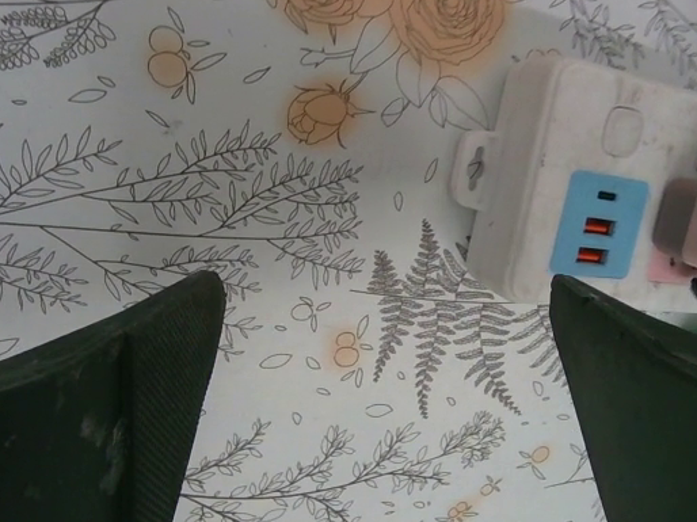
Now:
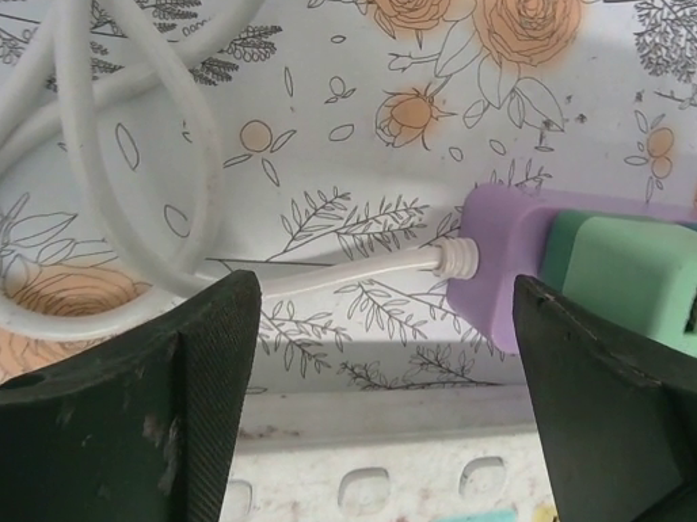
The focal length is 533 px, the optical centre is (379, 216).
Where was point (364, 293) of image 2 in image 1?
[659, 12]
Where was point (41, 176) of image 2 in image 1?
out of view
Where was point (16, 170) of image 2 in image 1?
out of view
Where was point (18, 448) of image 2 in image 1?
on the gripper
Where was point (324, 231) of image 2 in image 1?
out of view
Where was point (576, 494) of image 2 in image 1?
on the gripper
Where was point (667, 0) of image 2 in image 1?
out of view
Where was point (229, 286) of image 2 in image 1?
on the gripper
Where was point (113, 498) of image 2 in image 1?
on the gripper
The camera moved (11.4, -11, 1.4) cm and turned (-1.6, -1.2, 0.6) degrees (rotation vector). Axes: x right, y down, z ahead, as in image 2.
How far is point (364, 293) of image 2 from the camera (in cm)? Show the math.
In image 1: (659, 12)
Lens distortion: small
Without the rotation = (659, 12) rotated by (1.6, 1.2, -0.6) degrees = (674, -11)
Parallax in x = 674 - 364 = 310 px
Pixels from centre = 674 - 379 = 295 px
Depth = (focal length * move right - pixels from centre * move ahead) / parallax = (533 * 11.4 - 295 * 1.4) / 310 = (6076.2 - 413) / 310 = 5663.2 / 310 = 18.3 cm
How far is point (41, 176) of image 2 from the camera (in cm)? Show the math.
In image 1: out of view, so can't triangulate
Depth by eye ~ 14.1 cm
